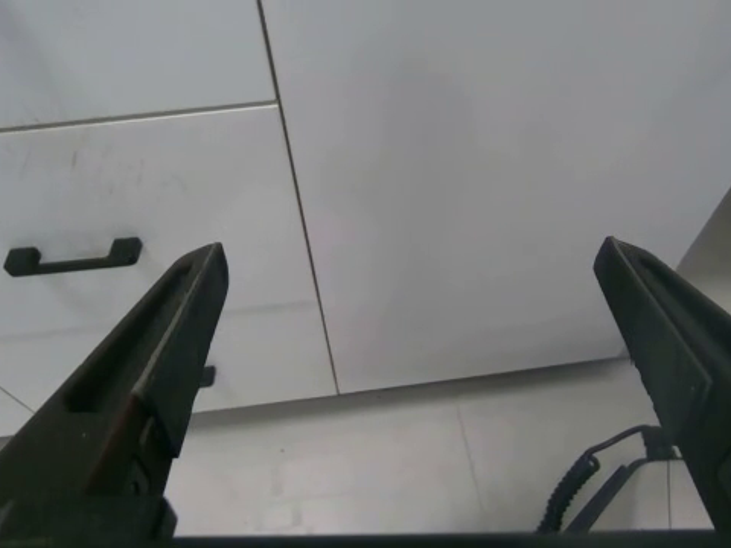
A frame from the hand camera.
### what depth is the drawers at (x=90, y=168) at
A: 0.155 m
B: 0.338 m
B: 0.338 m

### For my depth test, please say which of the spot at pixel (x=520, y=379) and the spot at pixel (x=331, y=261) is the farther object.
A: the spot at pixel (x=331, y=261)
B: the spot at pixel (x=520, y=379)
B: the spot at pixel (x=520, y=379)

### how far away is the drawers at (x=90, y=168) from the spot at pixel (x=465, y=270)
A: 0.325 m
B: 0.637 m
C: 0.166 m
A: 0.325 m

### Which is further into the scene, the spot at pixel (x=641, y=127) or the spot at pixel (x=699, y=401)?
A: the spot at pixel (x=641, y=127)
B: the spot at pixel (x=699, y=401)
A: the spot at pixel (x=641, y=127)

